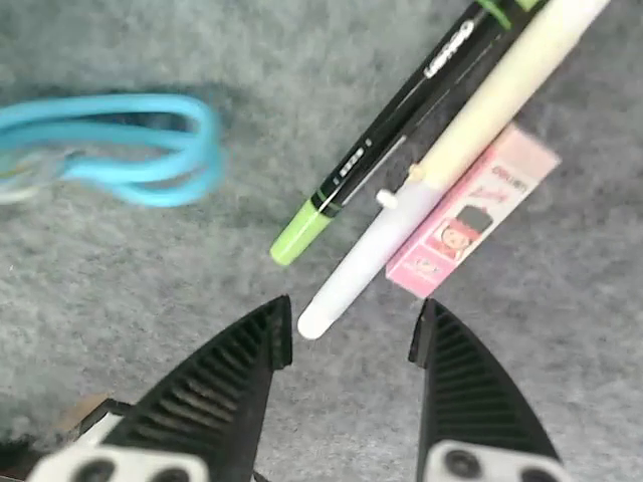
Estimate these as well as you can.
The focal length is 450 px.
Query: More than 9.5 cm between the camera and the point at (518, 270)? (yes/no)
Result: Yes.
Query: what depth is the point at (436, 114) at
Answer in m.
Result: It's about 0.132 m away.
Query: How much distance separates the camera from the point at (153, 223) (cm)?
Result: I'd say 16.6 cm.
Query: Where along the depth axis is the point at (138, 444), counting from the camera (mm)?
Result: It's about 79 mm away.
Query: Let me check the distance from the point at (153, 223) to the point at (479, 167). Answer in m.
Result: Roughly 0.115 m.
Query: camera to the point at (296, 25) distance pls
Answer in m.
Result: 0.126 m or so.
